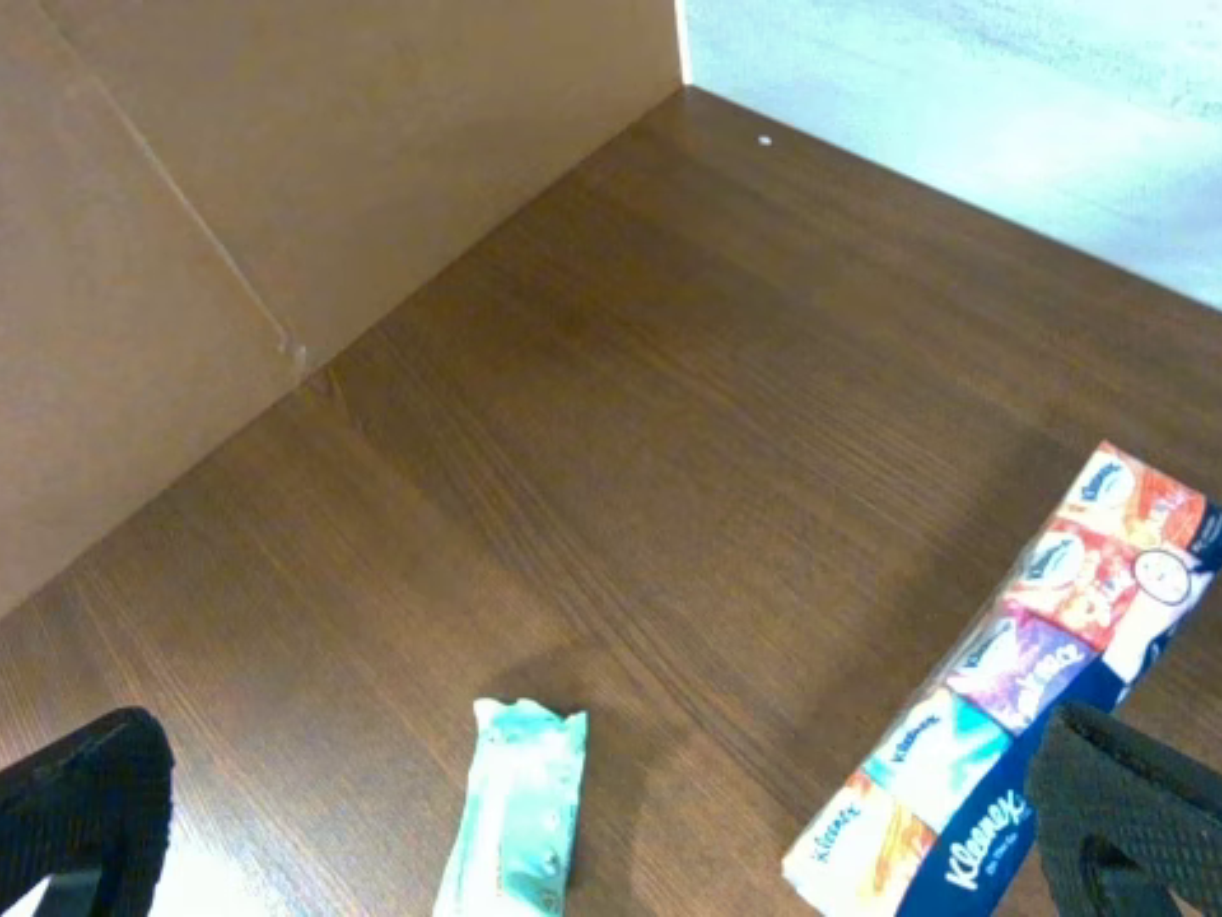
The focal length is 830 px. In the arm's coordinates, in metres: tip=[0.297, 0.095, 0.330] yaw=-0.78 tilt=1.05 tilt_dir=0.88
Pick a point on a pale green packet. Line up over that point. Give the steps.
Pale green packet: at (505, 880)
Where the gripper would land: below the image
Gap right in the image ≈ -0.100 m
Gap up in the image ≈ 0.022 m
Image right, in the arm's axes = (cos(yaw), sin(yaw)) = (cos(-0.78), sin(-0.78)) = (0.711, -0.703)
Image up, in the arm's axes = (-sin(yaw), cos(yaw)) = (0.703, 0.711)
Move = gap right × image right + gap up × image up = -0.100 × (0.711, -0.703) + 0.022 × (0.703, 0.711) = (-0.056, 0.086) m
Goal = tip + move = (0.297, 0.095) + (-0.056, 0.086) = (0.241, 0.181) m
Distance to move = √((-0.056)² + 0.086²) = 0.103 m
Lined up before the move (within 0.02 m)? 0.103 ≥ 0.02, so no
